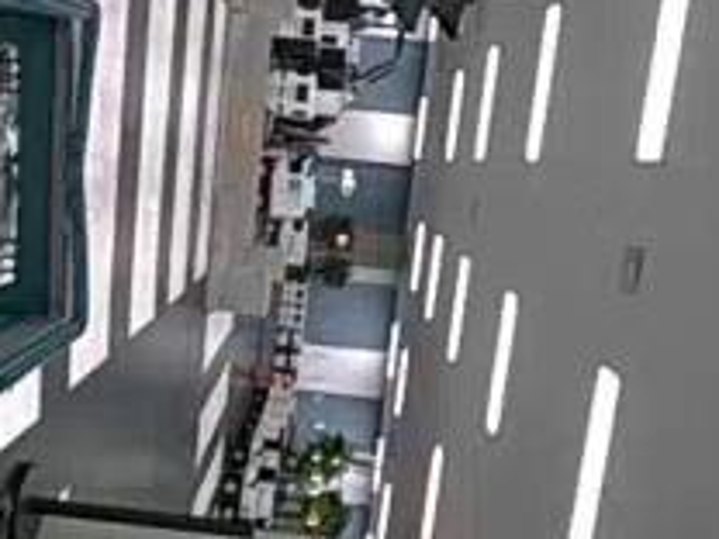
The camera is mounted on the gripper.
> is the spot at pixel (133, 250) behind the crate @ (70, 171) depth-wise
Yes
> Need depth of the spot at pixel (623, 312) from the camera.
~4.28 meters
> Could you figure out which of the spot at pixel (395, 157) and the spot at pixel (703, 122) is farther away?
The spot at pixel (395, 157)
